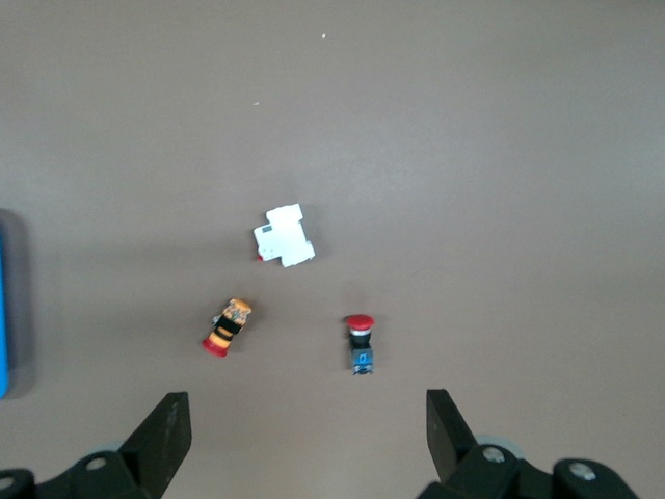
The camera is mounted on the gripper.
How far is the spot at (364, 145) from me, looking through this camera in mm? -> 559
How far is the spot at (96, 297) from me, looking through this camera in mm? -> 553
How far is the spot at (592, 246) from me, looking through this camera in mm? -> 605
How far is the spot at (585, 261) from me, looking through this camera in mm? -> 607
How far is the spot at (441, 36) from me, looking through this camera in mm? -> 550
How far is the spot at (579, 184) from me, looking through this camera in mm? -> 592
